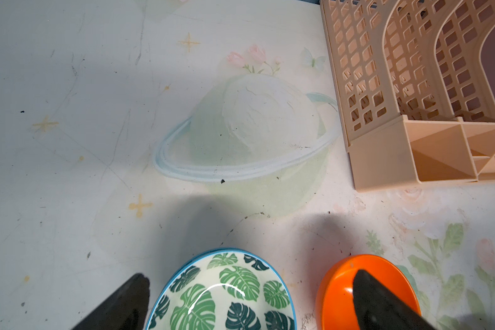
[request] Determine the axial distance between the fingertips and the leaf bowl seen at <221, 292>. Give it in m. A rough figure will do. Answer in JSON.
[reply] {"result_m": 0.07}
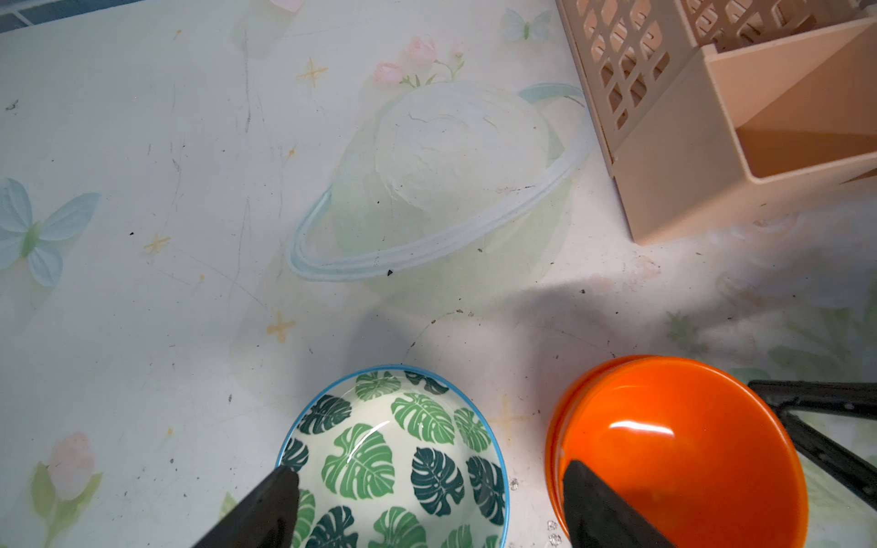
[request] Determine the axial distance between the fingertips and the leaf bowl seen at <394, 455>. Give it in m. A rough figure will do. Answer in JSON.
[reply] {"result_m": 0.07}
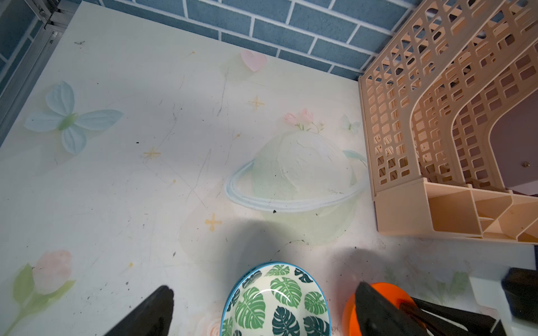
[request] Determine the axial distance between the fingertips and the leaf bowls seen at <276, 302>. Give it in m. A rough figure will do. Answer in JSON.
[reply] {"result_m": 0.09}
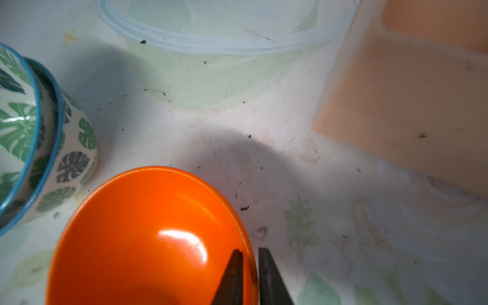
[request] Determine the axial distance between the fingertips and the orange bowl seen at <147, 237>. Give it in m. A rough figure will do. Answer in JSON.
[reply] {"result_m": 0.02}
